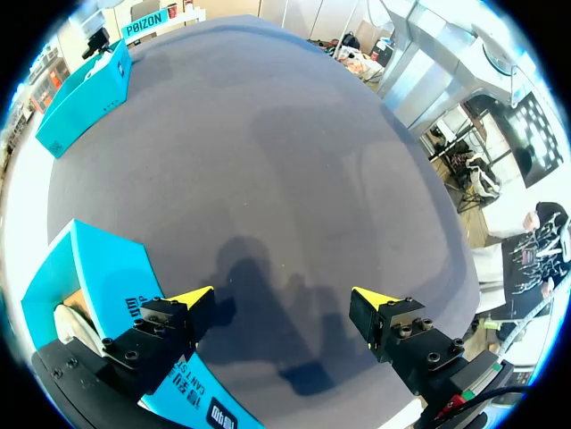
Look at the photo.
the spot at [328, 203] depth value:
28.7 cm
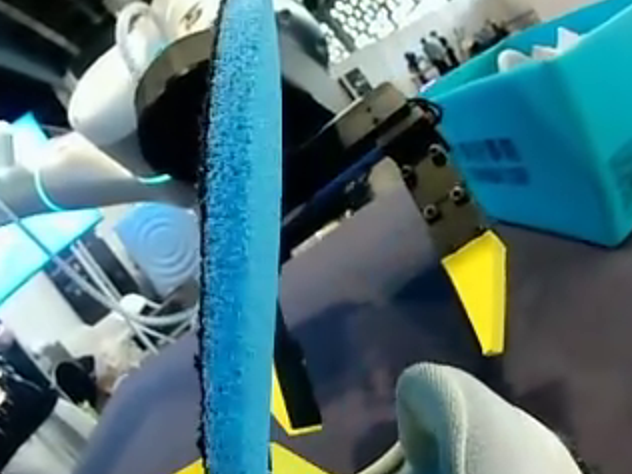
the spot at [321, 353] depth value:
40.2 cm
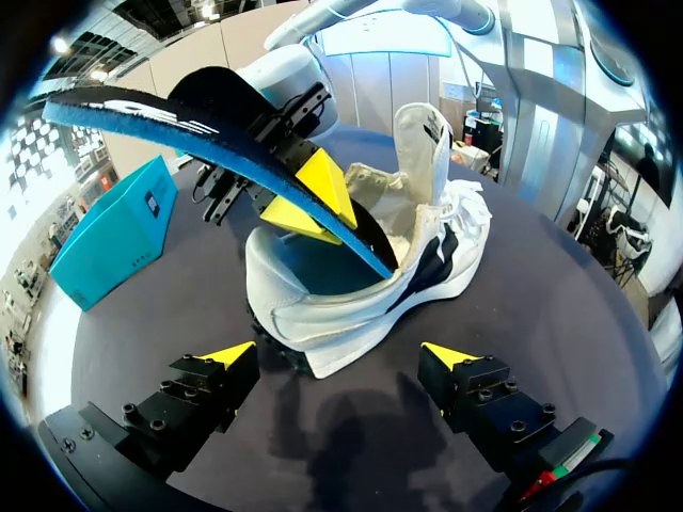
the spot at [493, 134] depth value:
171.3 cm
